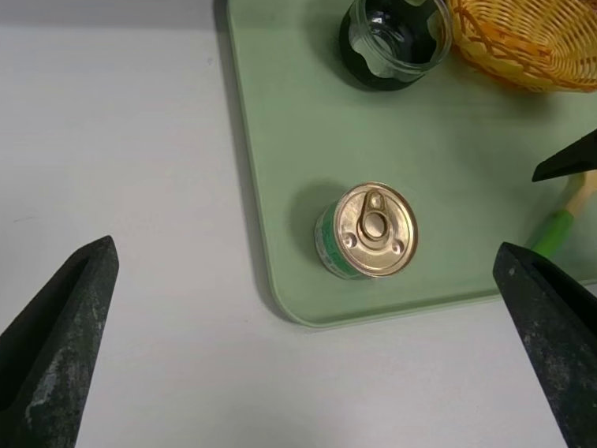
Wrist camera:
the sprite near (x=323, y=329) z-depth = can't see any sprite
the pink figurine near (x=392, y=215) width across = not in the image
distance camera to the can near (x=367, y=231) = 0.341 metres
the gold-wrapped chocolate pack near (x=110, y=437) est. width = not in this picture
